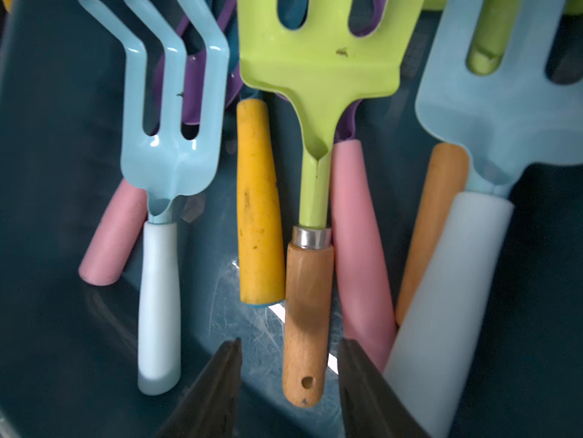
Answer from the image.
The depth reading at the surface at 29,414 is 12.2 centimeters.
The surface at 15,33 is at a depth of 10.3 centimeters.
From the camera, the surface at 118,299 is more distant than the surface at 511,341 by 8.6 centimeters.
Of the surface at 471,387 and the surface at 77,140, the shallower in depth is the surface at 471,387.
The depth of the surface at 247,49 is 10.4 centimeters.
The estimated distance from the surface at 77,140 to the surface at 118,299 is 10.5 centimeters.
